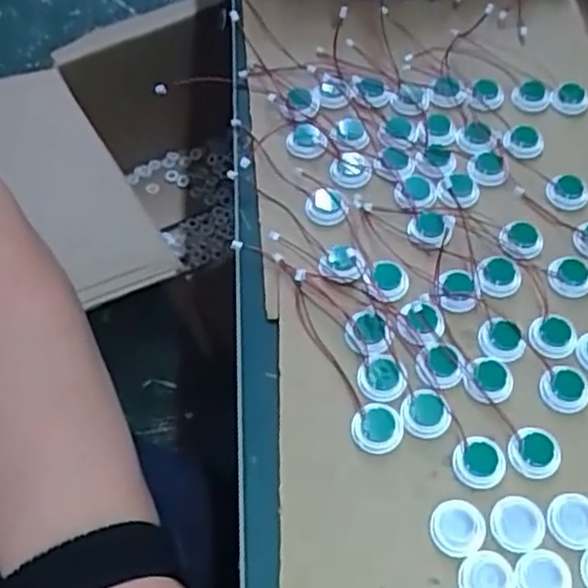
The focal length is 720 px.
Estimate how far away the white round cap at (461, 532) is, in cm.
30.3
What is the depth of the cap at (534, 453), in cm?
31.9
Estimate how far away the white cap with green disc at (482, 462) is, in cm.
31.7
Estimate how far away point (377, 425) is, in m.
0.32
